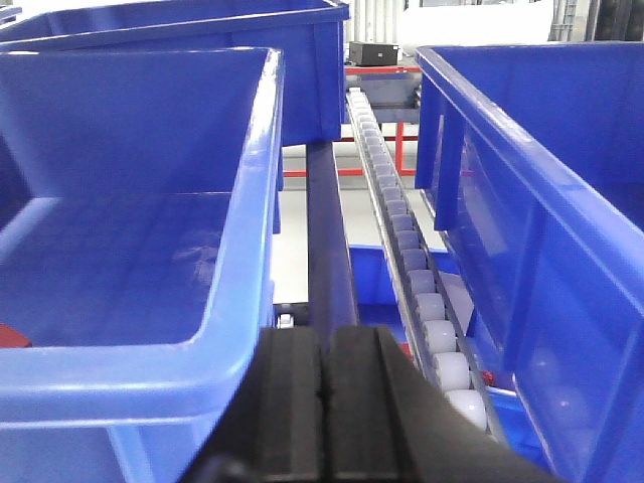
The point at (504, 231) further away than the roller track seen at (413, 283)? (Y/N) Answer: N.
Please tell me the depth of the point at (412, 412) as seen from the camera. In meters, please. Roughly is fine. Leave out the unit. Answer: 0.08
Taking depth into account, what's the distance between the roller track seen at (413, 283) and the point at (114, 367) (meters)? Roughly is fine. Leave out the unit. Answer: 0.36
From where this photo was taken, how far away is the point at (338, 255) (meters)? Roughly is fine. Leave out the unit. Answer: 0.46
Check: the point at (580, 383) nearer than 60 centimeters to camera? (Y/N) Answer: Y.
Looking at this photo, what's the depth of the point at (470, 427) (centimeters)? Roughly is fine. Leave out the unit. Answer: 8
